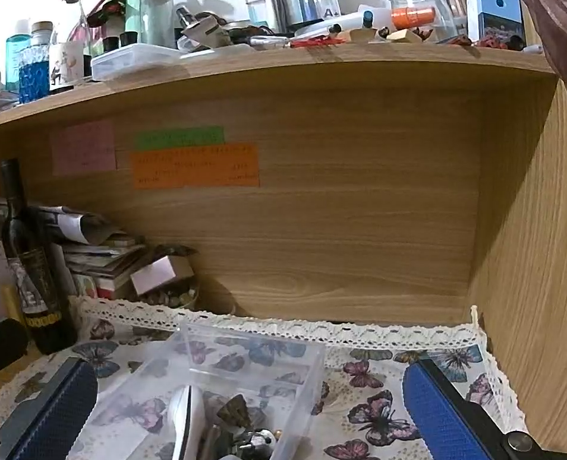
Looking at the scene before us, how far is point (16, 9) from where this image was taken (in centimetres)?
50.1

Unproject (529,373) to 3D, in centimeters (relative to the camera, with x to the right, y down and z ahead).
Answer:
(24.0, 12.8, 27.3)

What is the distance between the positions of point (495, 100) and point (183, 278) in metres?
0.50

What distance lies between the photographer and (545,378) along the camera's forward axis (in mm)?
242

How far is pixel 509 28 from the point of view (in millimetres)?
268

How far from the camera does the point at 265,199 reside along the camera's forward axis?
52.7cm

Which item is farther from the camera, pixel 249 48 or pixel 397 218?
pixel 397 218

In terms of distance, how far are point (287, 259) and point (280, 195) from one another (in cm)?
9.6

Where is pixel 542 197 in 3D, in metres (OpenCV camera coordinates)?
(0.243, -0.035, 0.280)

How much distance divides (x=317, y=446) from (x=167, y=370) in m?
0.21

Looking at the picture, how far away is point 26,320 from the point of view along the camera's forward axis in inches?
16.87

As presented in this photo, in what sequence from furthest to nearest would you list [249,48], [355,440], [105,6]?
1. [105,6]
2. [355,440]
3. [249,48]

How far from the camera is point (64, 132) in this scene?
0.55 metres

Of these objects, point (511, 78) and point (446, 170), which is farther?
point (446, 170)

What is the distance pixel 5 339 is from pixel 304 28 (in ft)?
1.14

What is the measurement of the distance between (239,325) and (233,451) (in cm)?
22.1

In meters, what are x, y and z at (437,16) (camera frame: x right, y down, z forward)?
(0.140, -0.191, 0.266)

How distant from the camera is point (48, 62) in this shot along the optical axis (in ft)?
1.12

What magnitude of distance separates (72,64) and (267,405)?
0.43 meters

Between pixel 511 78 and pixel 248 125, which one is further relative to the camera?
pixel 248 125

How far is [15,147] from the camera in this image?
54.4 cm

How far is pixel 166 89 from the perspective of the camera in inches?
13.16

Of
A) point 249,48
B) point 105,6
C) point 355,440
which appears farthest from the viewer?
point 105,6
